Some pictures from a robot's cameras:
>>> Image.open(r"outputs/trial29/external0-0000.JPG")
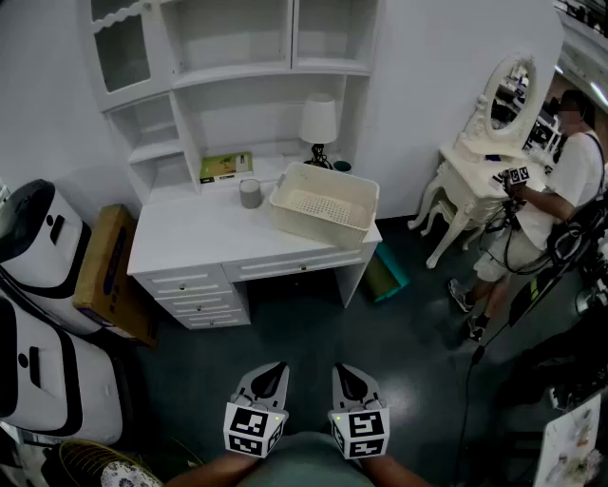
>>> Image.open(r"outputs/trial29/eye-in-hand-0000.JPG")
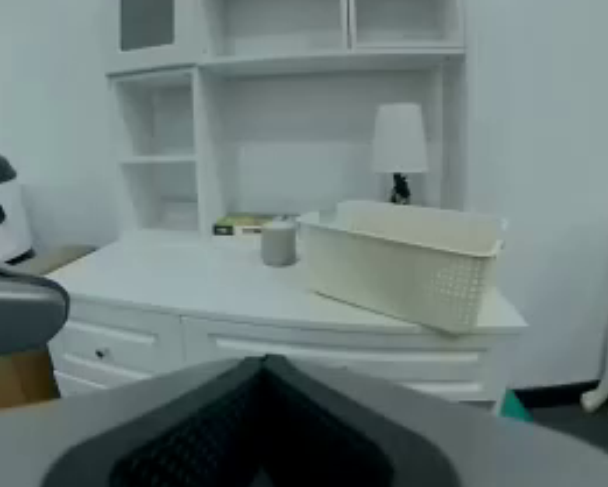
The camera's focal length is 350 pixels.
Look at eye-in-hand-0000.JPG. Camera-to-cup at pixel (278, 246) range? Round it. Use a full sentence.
From where the picture was taken, the cup at pixel (278, 246) is about 82 centimetres away.
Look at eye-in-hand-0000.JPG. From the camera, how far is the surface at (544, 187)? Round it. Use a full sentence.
From where the picture was taken, the surface at (544, 187) is about 104 centimetres away.
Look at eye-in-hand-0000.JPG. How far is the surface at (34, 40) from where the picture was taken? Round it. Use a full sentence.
The distance from the camera to the surface at (34, 40) comes out to 110 centimetres.
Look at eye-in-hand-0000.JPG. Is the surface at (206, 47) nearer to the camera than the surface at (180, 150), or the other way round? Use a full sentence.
Depth-wise, of the surface at (180, 150) and the surface at (206, 47), the nearer is the surface at (206, 47).
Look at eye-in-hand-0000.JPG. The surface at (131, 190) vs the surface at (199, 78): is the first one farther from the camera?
yep
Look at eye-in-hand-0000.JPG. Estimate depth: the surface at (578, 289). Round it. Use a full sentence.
The distance between the lens and the surface at (578, 289) is 114 centimetres.
